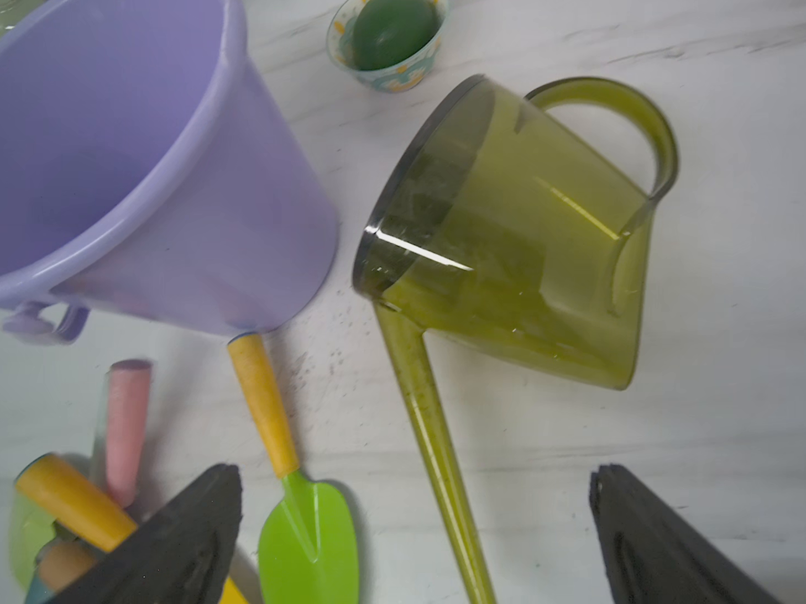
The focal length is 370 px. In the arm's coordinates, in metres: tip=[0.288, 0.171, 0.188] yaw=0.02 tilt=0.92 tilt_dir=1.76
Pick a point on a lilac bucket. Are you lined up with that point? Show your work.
Lilac bucket: at (109, 181)
Spot straight below the gripper: (474, 470)
Offset right in the image ~ -0.277 m
Offset up in the image ~ 0.197 m
Image right, in the arm's axes = (cos(yaw), sin(yaw)) = (cos(0.02), sin(0.02)) = (1.000, 0.020)
Image up, in the arm's axes = (-sin(yaw), cos(yaw)) = (-0.020, 1.000)
Move = offset right * image right + offset up * image up = -0.277 * (1.000, 0.020) + 0.197 * (-0.020, 1.000) = (-0.281, 0.191) m
New position = tip + move = (0.288, 0.171) + (-0.281, 0.191) = (0.007, 0.362) m
Distance to move = sqrt((-0.281)**2 + 0.191**2) = 0.340 m
Lined up (within 0.02 m)? 0.340 >= 0.02, so no
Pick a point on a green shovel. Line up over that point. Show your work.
Green shovel: at (308, 552)
Spot straight below the gripper: (474, 470)
Offset right in the image ~ -0.115 m
Offset up in the image ~ -0.048 m
Image right, in the arm's axes = (cos(yaw), sin(yaw)) = (cos(0.02), sin(0.02)) = (1.000, 0.020)
Image up, in the arm's axes = (-sin(yaw), cos(yaw)) = (-0.020, 1.000)
Move = offset right * image right + offset up * image up = -0.115 * (1.000, 0.020) + (-0.048) * (-0.020, 1.000) = (-0.114, -0.050) m
New position = tip + move = (0.288, 0.171) + (-0.114, -0.050) = (0.174, 0.121) m
Distance to move = sqrt((-0.114)**2 + (-0.050)**2) = 0.124 m
Lined up before moving (within 0.02 m)? 0.124 >= 0.02, so no
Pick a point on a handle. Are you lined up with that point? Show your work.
Handle: at (246, 349)
Spot straight below the gripper: (474, 470)
Offset right in the image ~ -0.165 m
Offset up in the image ~ 0.076 m
Image right, in the arm's axes = (cos(yaw), sin(yaw)) = (cos(0.02), sin(0.02)) = (1.000, 0.020)
Image up, in the arm's axes = (-sin(yaw), cos(yaw)) = (-0.020, 1.000)
Move = offset right * image right + offset up * image up = -0.165 * (1.000, 0.020) + 0.076 * (-0.020, 1.000) = (-0.167, 0.073) m
New position = tip + move = (0.288, 0.171) + (-0.167, 0.073) = (0.121, 0.244) m
Distance to move = sqrt((-0.167)**2 + 0.073**2) = 0.182 m
Lined up (within 0.02 m)? 0.182 >= 0.02, so no
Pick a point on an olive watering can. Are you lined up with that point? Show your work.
Olive watering can: at (504, 246)
Spot straight below the gripper: (474, 470)
Offset right in the image ~ 0.030 m
Offset up in the image ~ 0.103 m
Image right, in the arm's axes = (cos(yaw), sin(yaw)) = (cos(0.02), sin(0.02)) = (1.000, 0.020)
Image up, in the arm's axes = (-sin(yaw), cos(yaw)) = (-0.020, 1.000)
Move = offset right * image right + offset up * image up = 0.030 * (1.000, 0.020) + 0.103 * (-0.020, 1.000) = (0.028, 0.104) m
New position = tip + move = (0.288, 0.171) + (0.028, 0.104) = (0.316, 0.275) m
Distance to move = sqrt(0.028**2 + 0.104**2) = 0.108 m
Lined up (within 0.02 m)? 0.108 >= 0.02, so no
